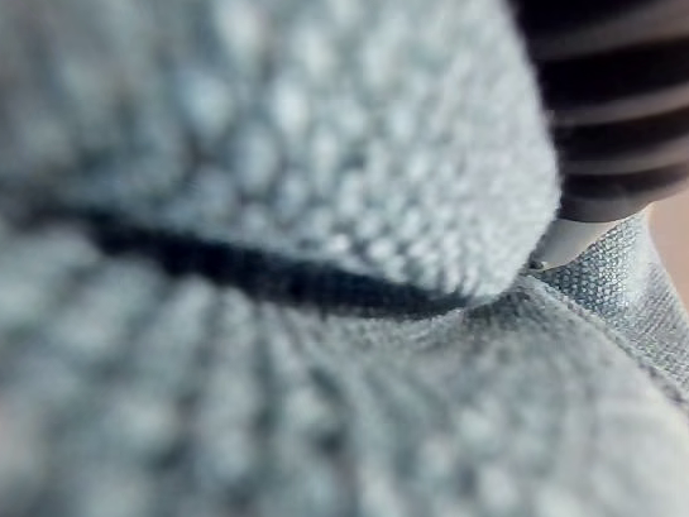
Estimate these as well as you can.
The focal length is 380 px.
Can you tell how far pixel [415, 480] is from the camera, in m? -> roughly 0.053m
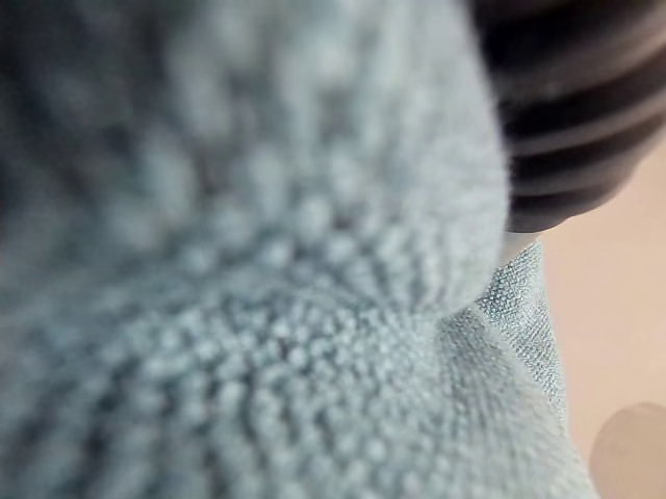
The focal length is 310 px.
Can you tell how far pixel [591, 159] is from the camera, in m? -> roughly 0.070m
